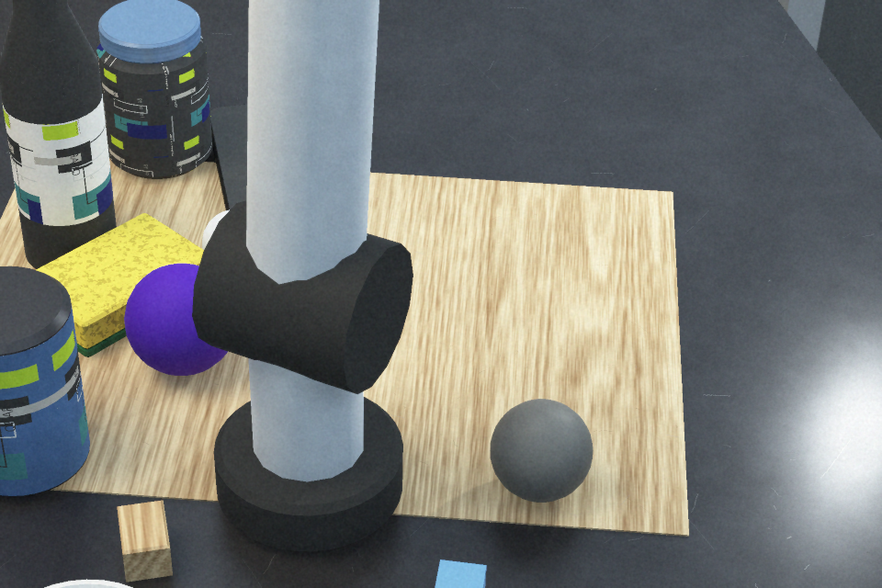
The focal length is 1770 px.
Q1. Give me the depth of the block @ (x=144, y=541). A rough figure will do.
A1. 920 millimetres.

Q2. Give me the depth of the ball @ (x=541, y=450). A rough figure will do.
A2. 944 millimetres.

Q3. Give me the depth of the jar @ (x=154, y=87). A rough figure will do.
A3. 1166 millimetres.

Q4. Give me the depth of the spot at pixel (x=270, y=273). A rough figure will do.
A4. 863 millimetres.

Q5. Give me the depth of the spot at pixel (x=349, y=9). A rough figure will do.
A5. 788 millimetres.

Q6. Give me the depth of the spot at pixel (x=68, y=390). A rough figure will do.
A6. 949 millimetres.

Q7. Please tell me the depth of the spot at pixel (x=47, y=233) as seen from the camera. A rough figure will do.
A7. 1110 millimetres.

